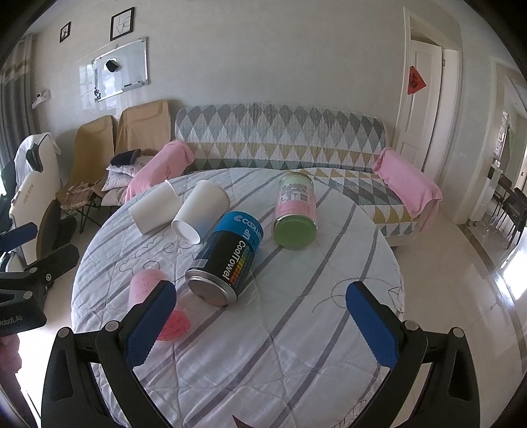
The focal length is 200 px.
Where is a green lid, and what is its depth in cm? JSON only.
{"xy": [295, 230], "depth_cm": 28.0}
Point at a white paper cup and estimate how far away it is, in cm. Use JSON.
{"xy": [207, 202], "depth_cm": 30.2}
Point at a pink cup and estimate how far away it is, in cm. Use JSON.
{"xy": [143, 281], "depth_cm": 18.6}
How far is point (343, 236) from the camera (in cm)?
32.0
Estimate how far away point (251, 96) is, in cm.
126.1
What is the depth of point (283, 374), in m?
0.163
